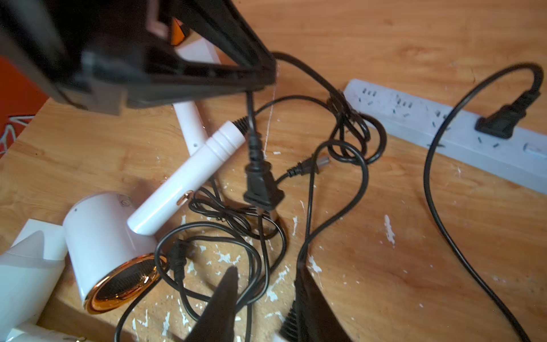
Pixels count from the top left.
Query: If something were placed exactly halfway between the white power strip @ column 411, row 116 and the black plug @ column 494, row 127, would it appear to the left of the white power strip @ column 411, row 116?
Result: no
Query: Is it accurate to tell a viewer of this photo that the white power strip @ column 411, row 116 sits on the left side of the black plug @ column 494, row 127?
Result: yes
